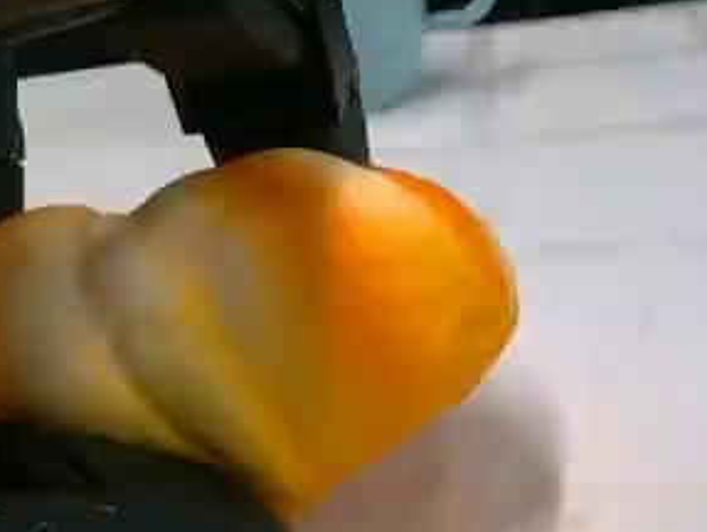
The range from the camera to the spot at column 540, row 225 is 0.25 m.
The spot at column 400, row 3 sits 0.36 m from the camera.
Of the spot at column 444, row 144 and the spot at column 678, row 316, the shallower in depth is the spot at column 678, row 316.
Seen from the camera, the spot at column 513, row 30 lies at a depth of 0.46 m.
The photo places the spot at column 535, row 16 at a depth of 0.51 m.
Between the spot at column 400, row 3 and the spot at column 535, row 48, the distance is 0.09 m.
